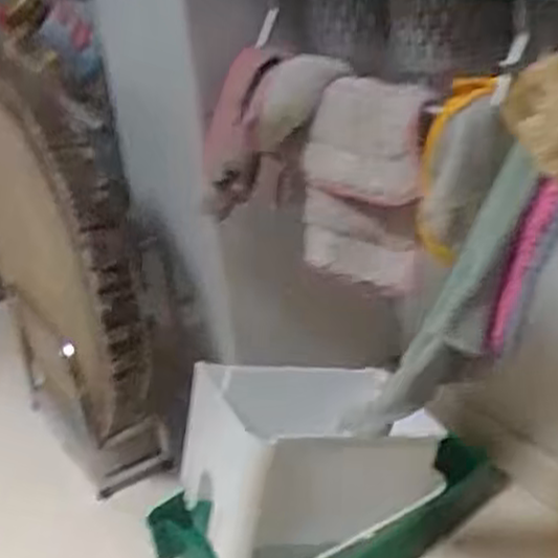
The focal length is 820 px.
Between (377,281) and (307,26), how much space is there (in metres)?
0.27

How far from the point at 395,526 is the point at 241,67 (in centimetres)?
38.7

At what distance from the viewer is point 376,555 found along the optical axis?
669mm

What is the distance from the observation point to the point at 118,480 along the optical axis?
83.1 cm

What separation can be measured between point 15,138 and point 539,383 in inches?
19.97

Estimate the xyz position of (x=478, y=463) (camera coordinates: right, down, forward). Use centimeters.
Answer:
(18.3, 16.8, 74.7)

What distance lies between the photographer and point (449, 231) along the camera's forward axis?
0.48 meters

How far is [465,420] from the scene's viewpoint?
761mm

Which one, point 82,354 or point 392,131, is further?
point 82,354

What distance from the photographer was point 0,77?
0.73 meters

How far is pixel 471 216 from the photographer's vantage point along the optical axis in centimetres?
46.5

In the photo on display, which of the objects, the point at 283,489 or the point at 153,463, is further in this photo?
the point at 153,463

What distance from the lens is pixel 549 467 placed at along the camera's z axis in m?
0.74

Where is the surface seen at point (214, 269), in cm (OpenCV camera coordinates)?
(-7.7, -1.1, 97.4)

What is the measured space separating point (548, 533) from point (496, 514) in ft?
0.16

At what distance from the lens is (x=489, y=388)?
0.73 meters

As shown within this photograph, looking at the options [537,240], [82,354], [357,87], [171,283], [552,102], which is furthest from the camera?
[171,283]

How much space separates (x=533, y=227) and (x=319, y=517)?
331mm

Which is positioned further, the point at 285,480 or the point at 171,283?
the point at 171,283

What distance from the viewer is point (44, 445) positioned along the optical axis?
1.20 m

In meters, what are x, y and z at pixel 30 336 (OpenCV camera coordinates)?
(-0.277, 0.064, 0.923)

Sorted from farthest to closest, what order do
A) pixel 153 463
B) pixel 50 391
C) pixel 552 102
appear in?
1. pixel 50 391
2. pixel 153 463
3. pixel 552 102

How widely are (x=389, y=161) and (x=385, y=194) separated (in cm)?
2.7
